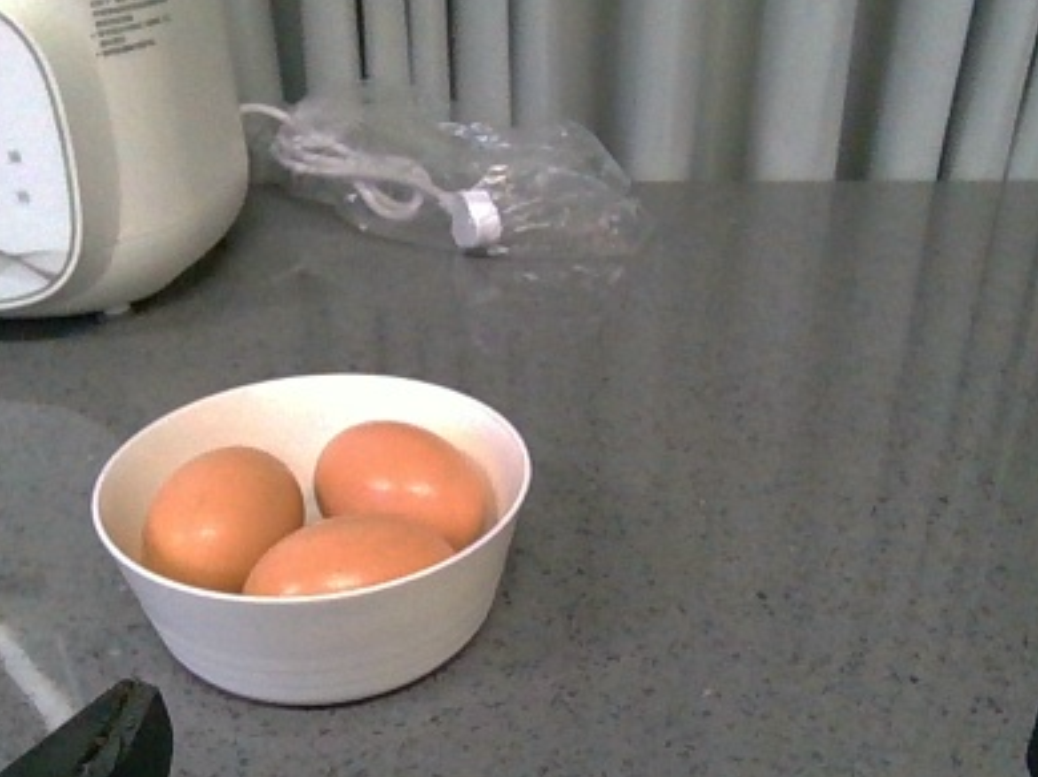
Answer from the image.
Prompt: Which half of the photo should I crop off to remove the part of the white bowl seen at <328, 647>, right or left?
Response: left

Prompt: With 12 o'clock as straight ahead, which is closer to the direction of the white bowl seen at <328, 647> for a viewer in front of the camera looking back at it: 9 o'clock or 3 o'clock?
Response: 3 o'clock

